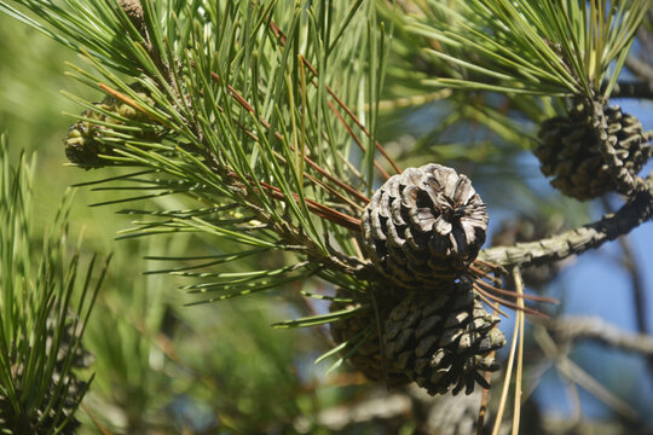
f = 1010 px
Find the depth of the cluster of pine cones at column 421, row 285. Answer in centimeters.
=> 38.9
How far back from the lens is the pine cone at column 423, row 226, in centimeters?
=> 36.8
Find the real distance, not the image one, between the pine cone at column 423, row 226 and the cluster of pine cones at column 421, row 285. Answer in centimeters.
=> 3.1
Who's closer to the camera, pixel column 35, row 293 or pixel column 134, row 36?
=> pixel column 134, row 36
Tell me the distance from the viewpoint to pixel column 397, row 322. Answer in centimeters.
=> 39.3
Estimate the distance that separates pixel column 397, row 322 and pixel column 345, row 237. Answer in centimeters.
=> 6.2
